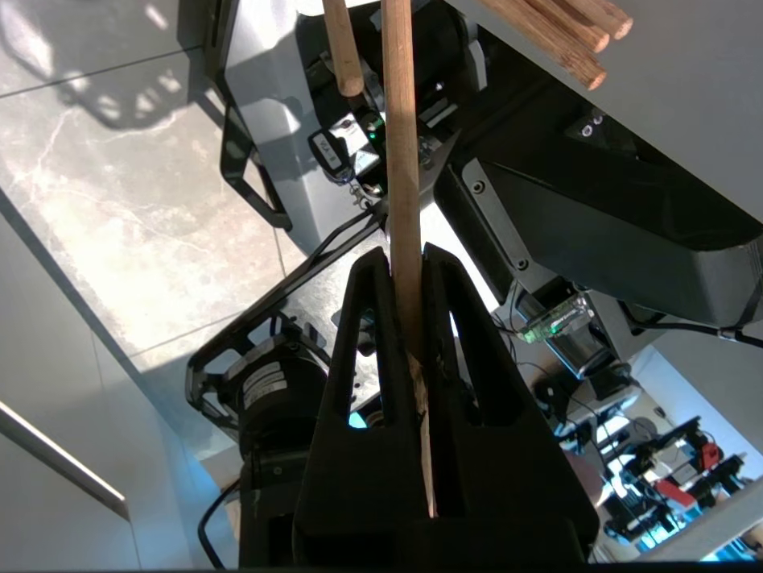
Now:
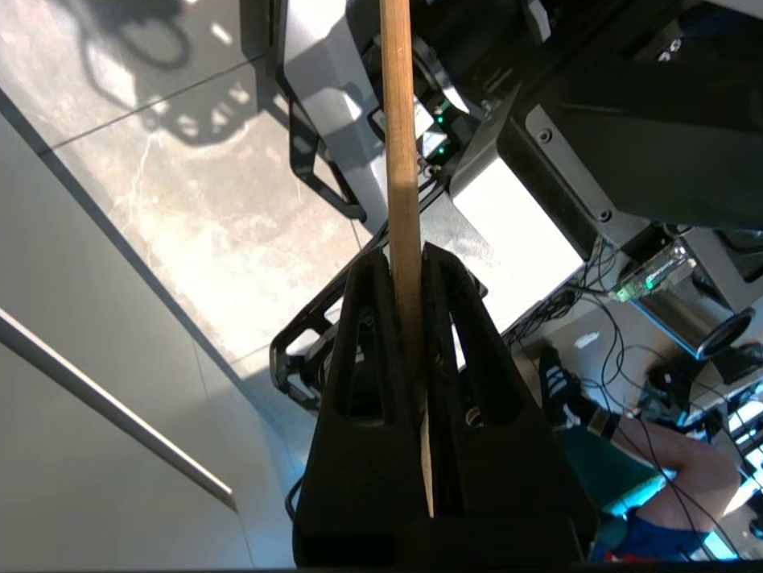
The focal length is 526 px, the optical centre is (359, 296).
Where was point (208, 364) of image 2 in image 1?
[105, 355]
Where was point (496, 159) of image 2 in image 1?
[431, 202]
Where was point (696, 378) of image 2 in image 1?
[573, 394]
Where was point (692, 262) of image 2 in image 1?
[591, 312]
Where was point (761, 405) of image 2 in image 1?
[624, 420]
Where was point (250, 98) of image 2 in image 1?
[181, 88]
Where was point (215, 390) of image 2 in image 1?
[111, 380]
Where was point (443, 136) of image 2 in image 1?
[374, 156]
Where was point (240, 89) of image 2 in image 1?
[171, 78]
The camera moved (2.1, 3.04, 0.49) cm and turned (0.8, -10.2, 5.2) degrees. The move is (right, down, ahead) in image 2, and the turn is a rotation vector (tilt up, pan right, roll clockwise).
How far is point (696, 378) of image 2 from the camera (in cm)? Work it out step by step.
Same point in image 1: (573, 394)
Lens distortion: small
Corrected for the turn = (573, 394) rotated by (-0.8, 10.2, -5.2) degrees = (702, 385)
Shift in y = 385 − 378 = 7 px, too small to triangulate
Depth ≈ 255.5 cm
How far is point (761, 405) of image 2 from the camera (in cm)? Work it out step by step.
Same point in image 1: (624, 420)
Lens distortion: too large to triangulate
Depth ≈ 258.7 cm
